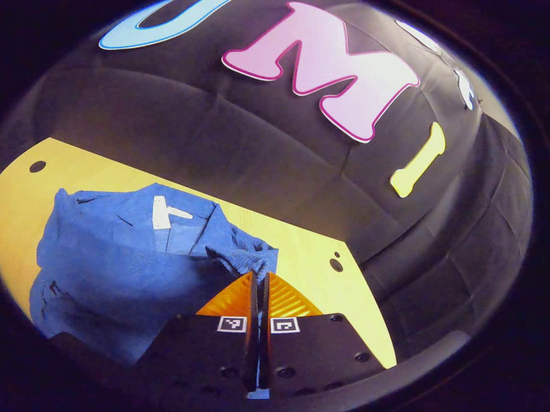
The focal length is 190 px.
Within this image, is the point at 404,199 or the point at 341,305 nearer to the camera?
the point at 341,305

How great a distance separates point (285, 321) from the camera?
2.77 inches

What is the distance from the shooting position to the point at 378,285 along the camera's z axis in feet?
2.44

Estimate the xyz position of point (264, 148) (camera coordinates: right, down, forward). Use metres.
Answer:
(-0.019, -0.135, 0.362)

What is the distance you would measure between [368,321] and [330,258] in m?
0.26

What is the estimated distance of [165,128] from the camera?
0.972 feet

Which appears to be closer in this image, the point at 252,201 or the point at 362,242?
the point at 252,201

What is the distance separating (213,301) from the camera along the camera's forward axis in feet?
0.30

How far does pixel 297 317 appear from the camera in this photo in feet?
0.24

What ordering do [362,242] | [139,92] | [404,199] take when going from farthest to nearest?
[362,242], [404,199], [139,92]

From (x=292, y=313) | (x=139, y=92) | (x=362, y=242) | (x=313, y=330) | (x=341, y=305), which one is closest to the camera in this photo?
(x=313, y=330)

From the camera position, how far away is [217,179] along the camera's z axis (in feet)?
1.34

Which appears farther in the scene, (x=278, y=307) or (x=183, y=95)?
(x=183, y=95)

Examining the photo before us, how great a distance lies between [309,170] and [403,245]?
26.69 inches

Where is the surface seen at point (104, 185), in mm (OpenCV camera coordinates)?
(-372, -57, 270)

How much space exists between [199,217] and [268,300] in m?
0.31

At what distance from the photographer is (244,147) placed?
14.08 inches

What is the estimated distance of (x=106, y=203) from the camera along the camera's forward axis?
233 mm

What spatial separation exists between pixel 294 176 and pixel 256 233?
0.579 ft

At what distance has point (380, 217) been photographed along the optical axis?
562 millimetres

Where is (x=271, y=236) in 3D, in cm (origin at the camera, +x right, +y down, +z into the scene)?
(-0.9, 8.6, 44.9)

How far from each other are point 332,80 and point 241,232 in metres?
0.41

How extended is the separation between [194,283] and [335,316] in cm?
21.9
